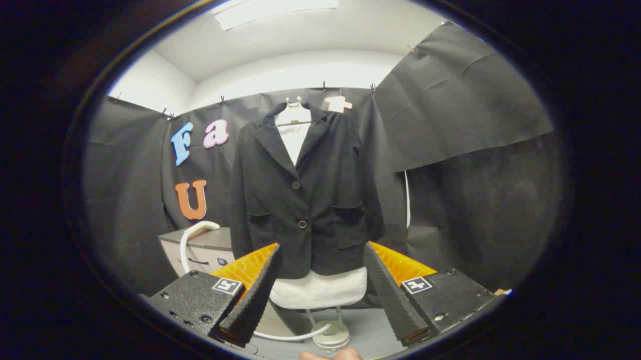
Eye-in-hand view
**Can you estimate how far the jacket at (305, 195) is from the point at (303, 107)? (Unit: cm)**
35.5 cm

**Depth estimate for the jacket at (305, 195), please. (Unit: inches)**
17.0 in

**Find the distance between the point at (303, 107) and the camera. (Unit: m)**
0.513 m

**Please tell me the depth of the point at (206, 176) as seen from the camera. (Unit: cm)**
86.0 cm

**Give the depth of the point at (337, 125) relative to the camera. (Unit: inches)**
19.4 in

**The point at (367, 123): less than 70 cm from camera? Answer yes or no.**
no

